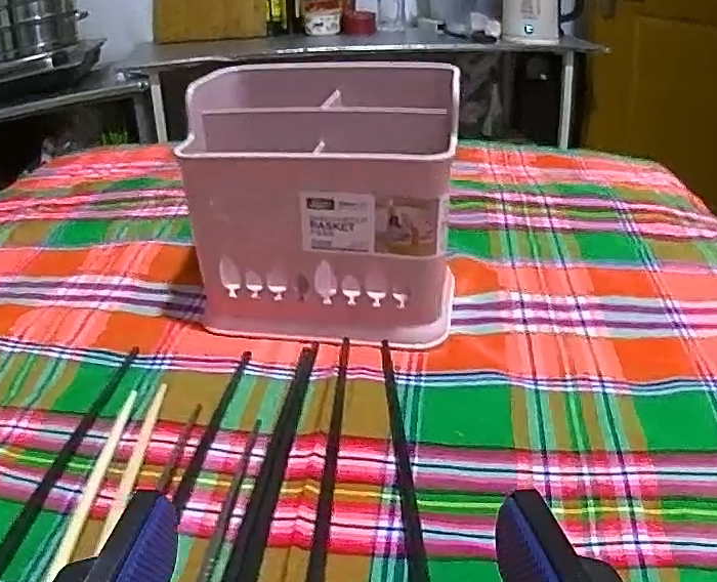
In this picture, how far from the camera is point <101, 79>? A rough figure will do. 135 cm.
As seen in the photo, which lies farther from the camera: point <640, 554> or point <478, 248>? Point <478, 248>.
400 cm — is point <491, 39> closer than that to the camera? Yes.
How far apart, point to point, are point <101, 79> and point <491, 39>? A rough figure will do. 94 cm.
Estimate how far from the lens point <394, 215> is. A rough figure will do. 32 cm.
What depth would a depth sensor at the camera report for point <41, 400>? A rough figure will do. 32 cm.
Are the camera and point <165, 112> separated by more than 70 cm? Yes.
